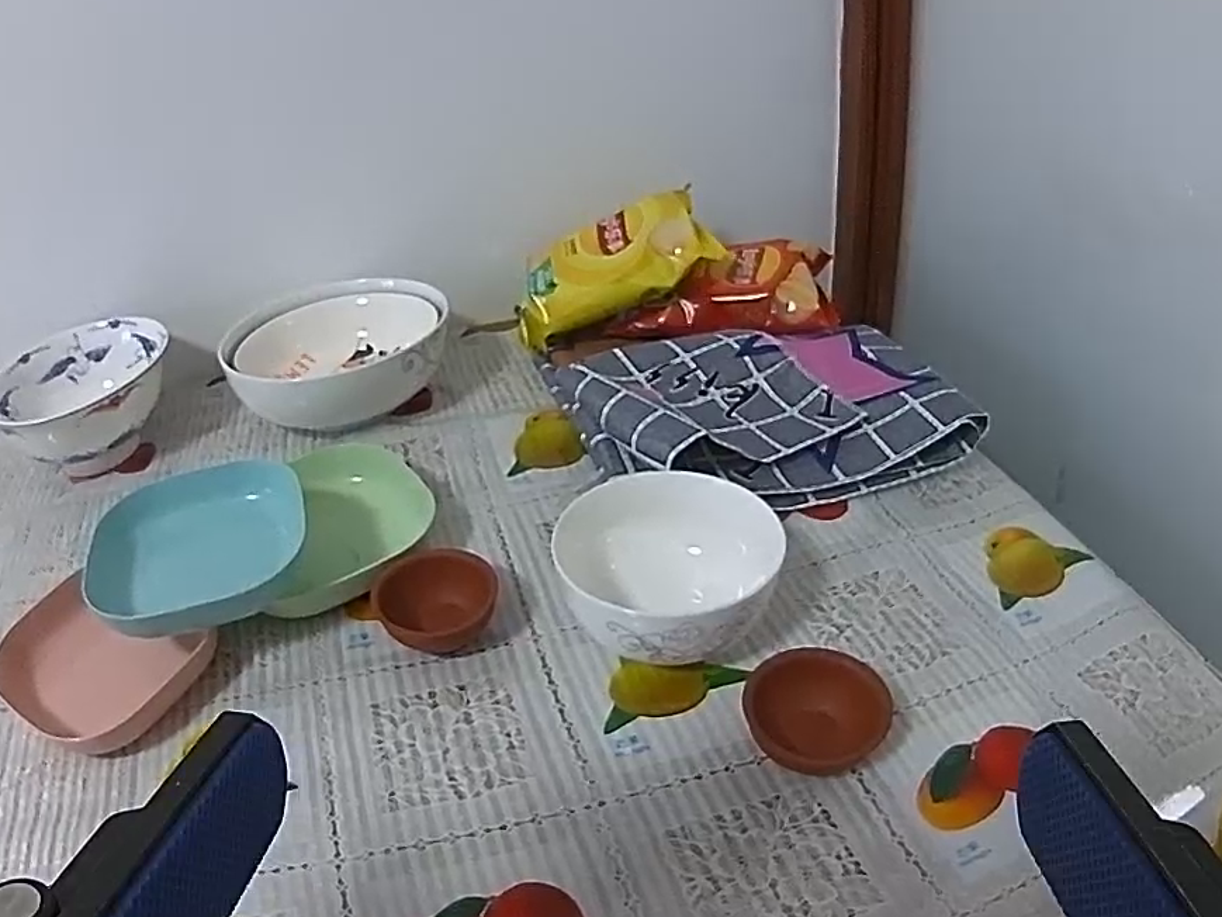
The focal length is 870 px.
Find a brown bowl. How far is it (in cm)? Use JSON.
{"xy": [819, 708], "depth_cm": 41.5}
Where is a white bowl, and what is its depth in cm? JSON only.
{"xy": [671, 561], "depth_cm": 50.1}
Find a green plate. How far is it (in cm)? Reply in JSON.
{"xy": [366, 498], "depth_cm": 58.1}
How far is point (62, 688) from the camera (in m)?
0.425
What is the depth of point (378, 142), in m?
0.701
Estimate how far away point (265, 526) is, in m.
0.494
